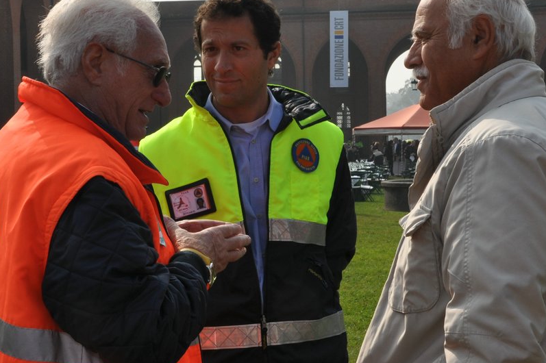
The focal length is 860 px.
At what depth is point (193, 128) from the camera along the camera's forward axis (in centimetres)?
293

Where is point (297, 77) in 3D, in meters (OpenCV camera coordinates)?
(1.25, -5.31, 44.15)

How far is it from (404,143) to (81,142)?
121ft

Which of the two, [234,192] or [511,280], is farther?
[234,192]

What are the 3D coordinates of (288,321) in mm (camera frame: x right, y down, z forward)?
(48, 446, 2745)

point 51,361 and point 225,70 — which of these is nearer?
point 51,361

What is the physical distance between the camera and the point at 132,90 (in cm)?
211

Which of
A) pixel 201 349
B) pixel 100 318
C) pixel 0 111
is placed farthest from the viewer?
pixel 0 111

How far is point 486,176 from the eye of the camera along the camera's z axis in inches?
71.9

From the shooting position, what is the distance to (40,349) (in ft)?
5.85

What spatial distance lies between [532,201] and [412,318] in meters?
0.38

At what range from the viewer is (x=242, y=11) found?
2938 millimetres

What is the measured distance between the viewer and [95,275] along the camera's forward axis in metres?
1.75

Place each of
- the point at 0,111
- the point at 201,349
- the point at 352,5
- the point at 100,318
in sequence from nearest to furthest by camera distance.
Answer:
the point at 100,318 → the point at 201,349 → the point at 0,111 → the point at 352,5

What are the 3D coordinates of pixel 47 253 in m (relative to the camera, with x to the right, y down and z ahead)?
(-0.47, 0.15, 1.79)

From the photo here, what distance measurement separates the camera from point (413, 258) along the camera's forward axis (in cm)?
196

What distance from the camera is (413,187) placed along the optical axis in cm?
221

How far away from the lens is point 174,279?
1925mm

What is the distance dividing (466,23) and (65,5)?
966 millimetres

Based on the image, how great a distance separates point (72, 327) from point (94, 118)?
495 mm

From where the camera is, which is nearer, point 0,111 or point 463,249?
point 463,249

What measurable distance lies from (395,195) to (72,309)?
19.1m

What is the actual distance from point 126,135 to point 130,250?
464 mm
